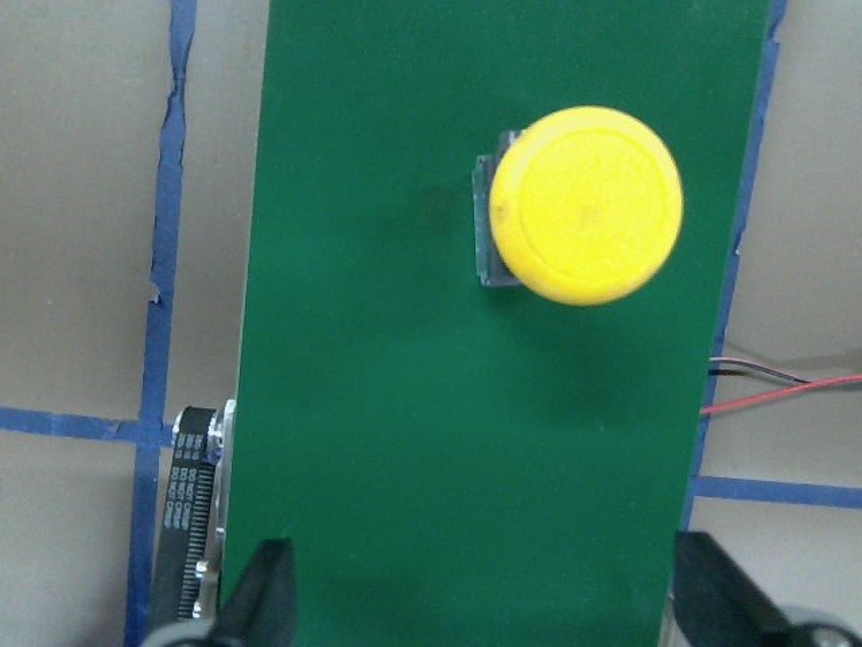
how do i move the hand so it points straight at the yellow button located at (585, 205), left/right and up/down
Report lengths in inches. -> right 0.9, then up 3.4
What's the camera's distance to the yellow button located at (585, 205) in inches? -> 5.5
